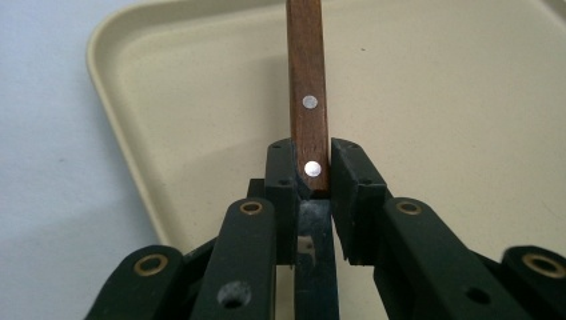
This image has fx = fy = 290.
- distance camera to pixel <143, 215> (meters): 0.110
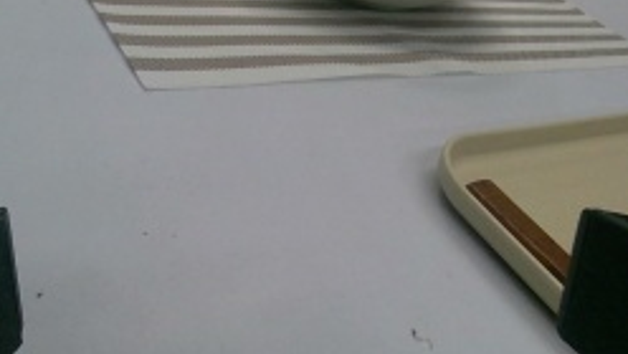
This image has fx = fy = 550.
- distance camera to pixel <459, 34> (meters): 0.415
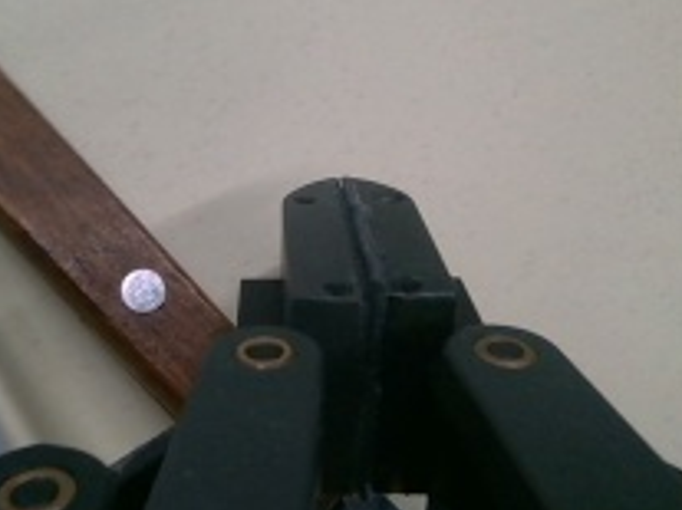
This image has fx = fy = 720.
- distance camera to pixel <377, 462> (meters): 0.085
